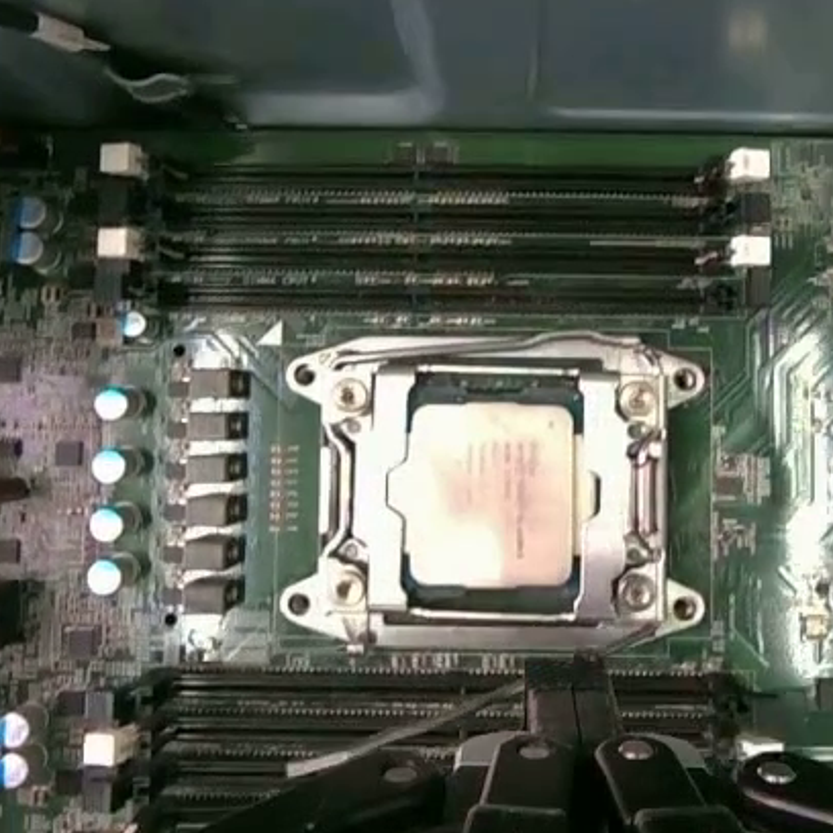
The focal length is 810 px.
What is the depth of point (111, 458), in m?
0.191
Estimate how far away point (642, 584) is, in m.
0.192
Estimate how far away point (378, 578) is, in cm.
19.1
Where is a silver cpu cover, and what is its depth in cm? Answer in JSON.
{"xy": [495, 464], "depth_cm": 19.2}
